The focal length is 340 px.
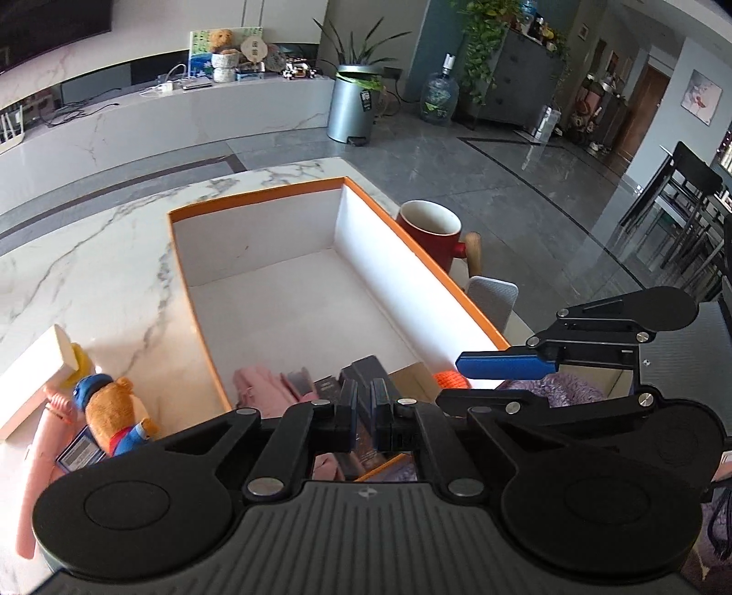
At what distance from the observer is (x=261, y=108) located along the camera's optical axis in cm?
151.5

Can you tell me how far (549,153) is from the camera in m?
2.698

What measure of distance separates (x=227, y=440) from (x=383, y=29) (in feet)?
7.964

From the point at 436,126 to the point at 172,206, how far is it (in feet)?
7.530

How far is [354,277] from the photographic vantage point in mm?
444

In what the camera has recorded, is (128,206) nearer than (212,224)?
No

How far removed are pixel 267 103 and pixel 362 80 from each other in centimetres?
50.3

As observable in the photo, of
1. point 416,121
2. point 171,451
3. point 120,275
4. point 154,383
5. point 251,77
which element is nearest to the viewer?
point 171,451

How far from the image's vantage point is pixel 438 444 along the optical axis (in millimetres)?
76

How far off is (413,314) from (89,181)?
1680mm

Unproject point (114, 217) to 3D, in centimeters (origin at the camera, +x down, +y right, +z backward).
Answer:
(-14.4, -42.1, -43.8)

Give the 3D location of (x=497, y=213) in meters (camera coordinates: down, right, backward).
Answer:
(-0.444, 0.622, -1.535)

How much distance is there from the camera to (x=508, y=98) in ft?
7.677

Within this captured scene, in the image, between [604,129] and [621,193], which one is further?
[604,129]

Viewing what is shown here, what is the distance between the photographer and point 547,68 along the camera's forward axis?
7.381 ft

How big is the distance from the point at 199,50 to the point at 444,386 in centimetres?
191.0

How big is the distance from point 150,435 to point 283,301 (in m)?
0.222

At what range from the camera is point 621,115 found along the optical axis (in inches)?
132.97

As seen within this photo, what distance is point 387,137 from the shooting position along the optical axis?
6.209 ft

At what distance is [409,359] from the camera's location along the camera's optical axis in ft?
1.248

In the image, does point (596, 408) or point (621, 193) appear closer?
point (596, 408)

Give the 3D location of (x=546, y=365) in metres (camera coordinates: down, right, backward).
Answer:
(0.034, 0.098, -0.169)

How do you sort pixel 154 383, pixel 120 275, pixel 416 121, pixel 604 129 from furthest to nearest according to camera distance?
pixel 604 129, pixel 416 121, pixel 120 275, pixel 154 383
